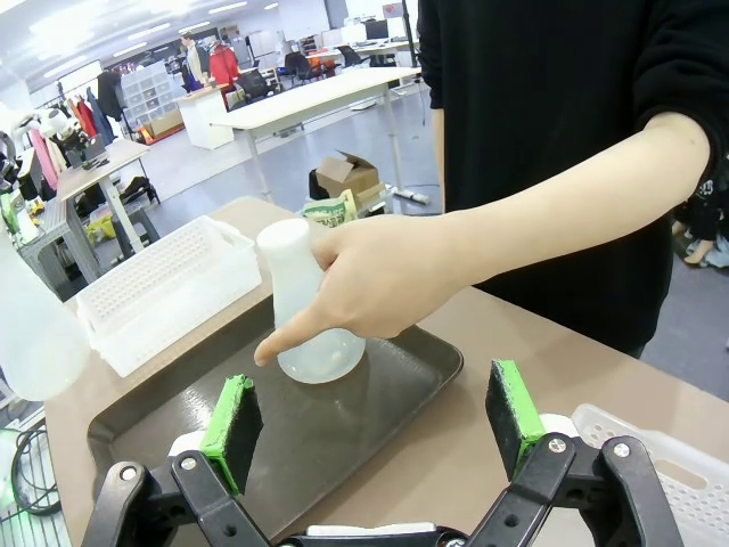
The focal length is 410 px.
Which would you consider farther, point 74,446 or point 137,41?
point 137,41

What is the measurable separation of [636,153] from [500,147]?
174 millimetres

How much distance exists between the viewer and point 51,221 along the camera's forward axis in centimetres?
179.8

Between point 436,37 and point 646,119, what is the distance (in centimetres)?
27.1

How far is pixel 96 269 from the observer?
212.5 centimetres

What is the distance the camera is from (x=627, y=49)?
0.947 ft

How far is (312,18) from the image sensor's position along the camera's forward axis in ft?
18.169

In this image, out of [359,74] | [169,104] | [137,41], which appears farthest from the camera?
[169,104]

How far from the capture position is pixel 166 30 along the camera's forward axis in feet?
15.098

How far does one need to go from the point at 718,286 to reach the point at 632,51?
6.227 ft

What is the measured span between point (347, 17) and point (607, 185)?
6853mm

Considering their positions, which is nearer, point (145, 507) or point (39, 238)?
point (145, 507)

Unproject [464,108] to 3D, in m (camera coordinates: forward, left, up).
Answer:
(0.447, -0.115, 0.205)

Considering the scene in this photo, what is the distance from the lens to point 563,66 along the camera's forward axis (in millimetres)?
329

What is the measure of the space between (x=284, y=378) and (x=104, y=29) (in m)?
5.963

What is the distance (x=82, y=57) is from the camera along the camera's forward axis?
13.532 ft

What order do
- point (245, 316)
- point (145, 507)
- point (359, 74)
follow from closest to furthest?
point (145, 507) → point (245, 316) → point (359, 74)

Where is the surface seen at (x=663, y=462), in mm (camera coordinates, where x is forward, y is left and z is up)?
(235, -226, -136)

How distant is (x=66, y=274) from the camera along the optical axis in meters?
2.238

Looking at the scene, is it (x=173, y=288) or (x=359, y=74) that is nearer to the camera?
(x=173, y=288)

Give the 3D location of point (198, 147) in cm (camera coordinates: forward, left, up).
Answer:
(520.1, 231.0, 187.9)

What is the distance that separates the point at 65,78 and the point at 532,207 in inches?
257.93

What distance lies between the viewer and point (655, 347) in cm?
134.5
